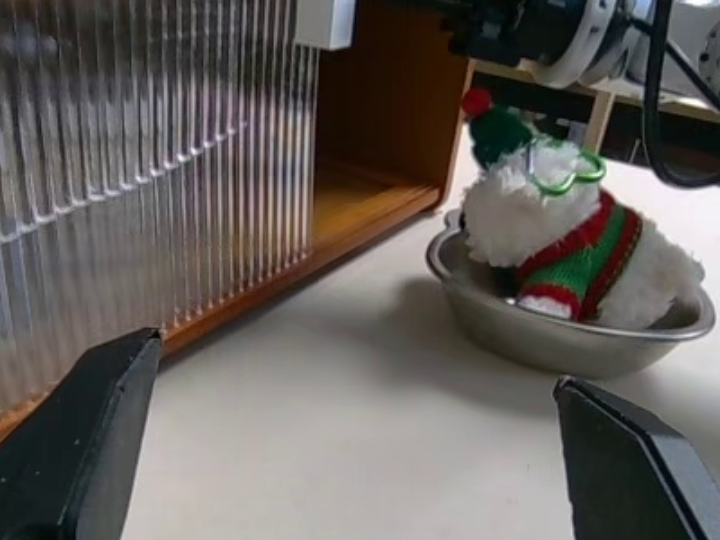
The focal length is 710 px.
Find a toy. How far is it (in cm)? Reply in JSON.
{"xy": [549, 225], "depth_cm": 34.5}
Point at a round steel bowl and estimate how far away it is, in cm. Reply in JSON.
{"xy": [560, 337], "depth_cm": 33.7}
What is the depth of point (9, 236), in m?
0.235
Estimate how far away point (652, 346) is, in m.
0.334
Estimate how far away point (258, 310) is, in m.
0.384
